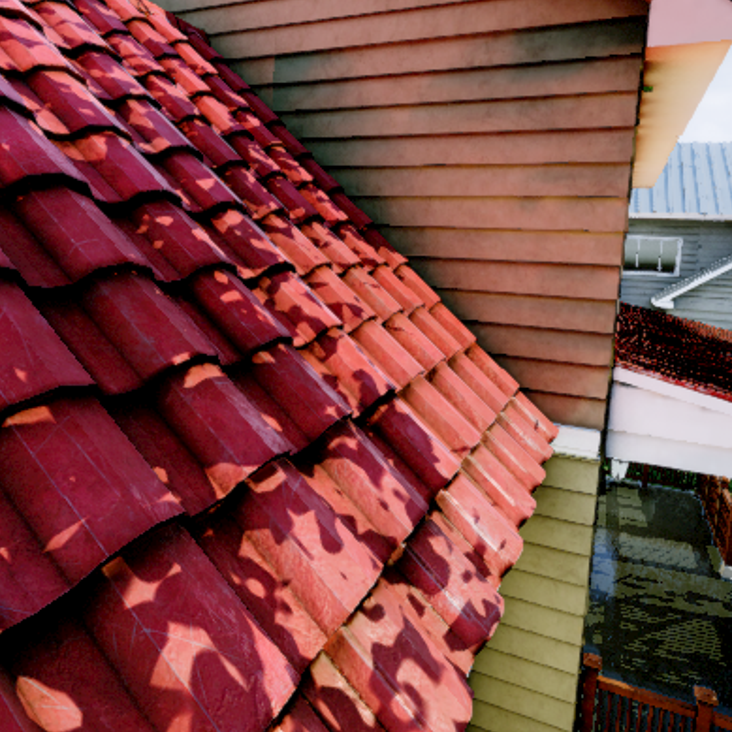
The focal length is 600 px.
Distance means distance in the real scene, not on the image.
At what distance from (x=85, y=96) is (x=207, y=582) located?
2.31 m

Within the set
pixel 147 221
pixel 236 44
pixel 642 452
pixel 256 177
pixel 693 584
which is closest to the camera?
pixel 147 221

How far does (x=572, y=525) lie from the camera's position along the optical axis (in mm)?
4974

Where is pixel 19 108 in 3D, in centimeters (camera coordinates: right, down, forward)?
(-135, -101, 218)

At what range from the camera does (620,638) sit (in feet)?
24.2

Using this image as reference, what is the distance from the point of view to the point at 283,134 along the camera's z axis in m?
4.95

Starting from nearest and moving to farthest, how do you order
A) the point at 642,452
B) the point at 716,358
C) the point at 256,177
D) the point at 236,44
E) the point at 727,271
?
the point at 256,177, the point at 642,452, the point at 236,44, the point at 716,358, the point at 727,271

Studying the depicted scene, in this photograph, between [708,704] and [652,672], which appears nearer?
[708,704]

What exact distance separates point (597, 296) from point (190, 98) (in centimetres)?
330

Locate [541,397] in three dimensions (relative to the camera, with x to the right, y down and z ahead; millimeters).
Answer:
(1361, 231, 4893)

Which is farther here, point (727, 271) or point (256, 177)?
point (727, 271)

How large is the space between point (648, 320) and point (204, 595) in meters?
9.11

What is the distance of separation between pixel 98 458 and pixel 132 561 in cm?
25

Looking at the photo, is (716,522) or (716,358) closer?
(716,358)

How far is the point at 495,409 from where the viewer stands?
13.5 ft

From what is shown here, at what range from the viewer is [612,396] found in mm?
4745

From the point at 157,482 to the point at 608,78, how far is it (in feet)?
14.2

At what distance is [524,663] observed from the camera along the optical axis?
17.4ft

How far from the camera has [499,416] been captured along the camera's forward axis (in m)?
4.14

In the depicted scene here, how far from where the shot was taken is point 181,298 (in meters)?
2.32

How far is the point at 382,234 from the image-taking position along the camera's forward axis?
16.8 feet

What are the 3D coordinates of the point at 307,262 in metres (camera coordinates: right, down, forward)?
(-0.34, -0.60, 3.37)

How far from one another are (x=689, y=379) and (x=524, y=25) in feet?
9.70
